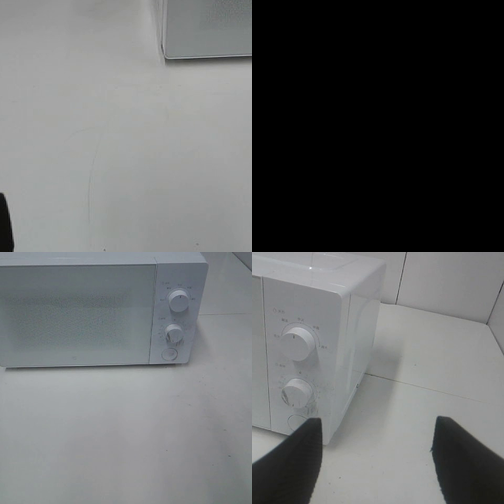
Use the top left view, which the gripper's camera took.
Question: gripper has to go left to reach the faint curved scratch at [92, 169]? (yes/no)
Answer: yes

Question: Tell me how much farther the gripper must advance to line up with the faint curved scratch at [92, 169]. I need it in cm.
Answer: ~28.2 cm

